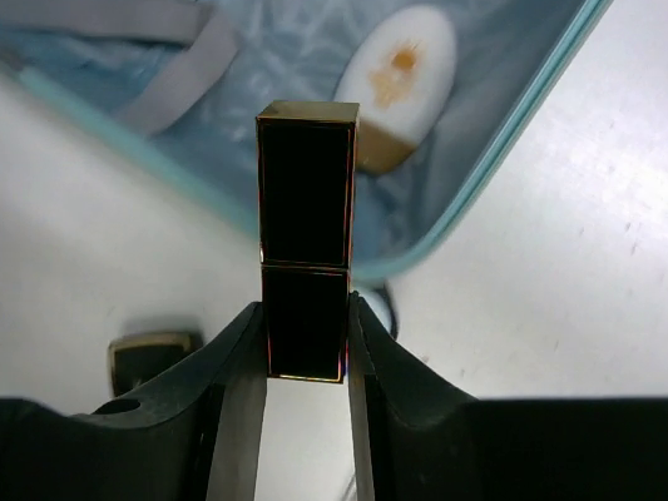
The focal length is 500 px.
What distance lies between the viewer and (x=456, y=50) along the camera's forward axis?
28.4 centimetres

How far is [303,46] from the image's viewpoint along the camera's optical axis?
0.299m

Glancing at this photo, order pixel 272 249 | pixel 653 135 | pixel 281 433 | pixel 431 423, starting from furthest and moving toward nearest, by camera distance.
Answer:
pixel 281 433 → pixel 653 135 → pixel 272 249 → pixel 431 423

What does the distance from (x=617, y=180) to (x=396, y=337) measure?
0.521 feet

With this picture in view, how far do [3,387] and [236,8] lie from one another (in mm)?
325

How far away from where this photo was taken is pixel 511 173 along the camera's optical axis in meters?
0.297

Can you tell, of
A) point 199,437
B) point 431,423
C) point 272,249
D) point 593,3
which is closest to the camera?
point 431,423

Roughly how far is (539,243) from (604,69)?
107mm

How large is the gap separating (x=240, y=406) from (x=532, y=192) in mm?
253

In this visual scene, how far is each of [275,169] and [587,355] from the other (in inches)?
10.16

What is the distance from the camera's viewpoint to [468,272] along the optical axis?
0.305m

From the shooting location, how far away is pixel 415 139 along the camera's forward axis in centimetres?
28.5

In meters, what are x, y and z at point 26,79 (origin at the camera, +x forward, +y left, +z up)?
(0.215, 0.137, 0.076)

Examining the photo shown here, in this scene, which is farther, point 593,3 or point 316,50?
point 316,50

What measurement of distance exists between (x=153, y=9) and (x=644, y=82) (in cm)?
29.9

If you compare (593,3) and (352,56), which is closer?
(593,3)

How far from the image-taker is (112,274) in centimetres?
34.7

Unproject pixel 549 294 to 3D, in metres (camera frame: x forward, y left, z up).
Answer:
(0.298, -0.129, -0.027)

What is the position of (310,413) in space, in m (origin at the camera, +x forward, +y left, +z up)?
(0.328, 0.016, -0.108)

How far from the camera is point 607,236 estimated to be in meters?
0.291

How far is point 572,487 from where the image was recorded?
0.099 feet

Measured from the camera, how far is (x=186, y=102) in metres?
0.250

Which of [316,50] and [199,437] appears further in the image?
[316,50]
